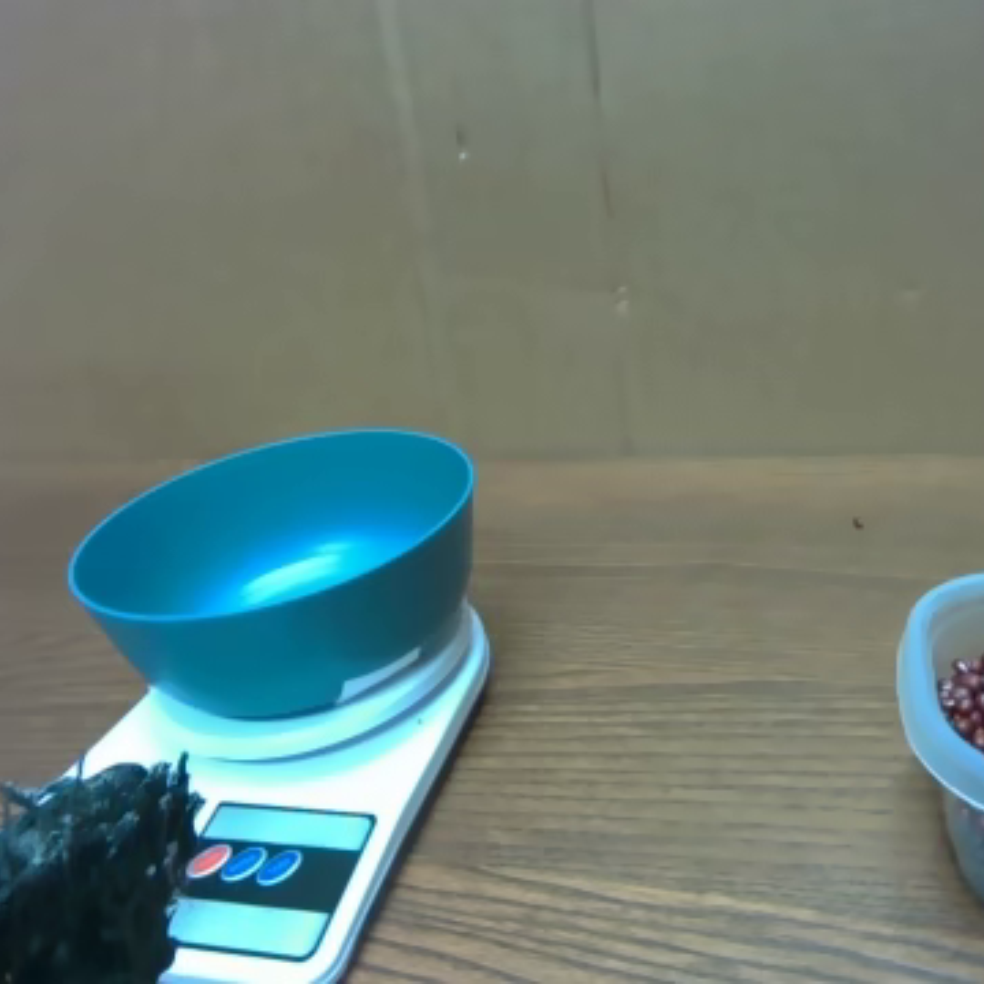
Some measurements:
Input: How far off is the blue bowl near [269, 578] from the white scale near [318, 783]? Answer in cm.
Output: around 13.6 centimeters
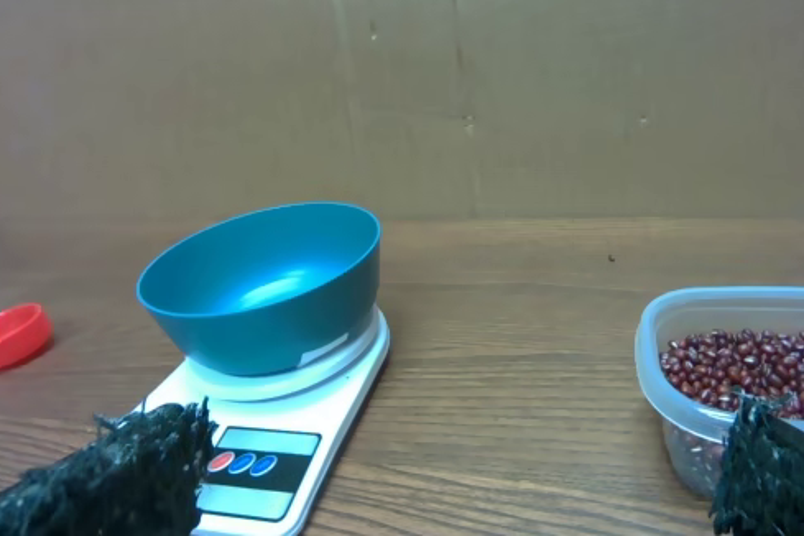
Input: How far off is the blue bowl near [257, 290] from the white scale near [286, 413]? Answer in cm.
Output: around 13.5 centimeters
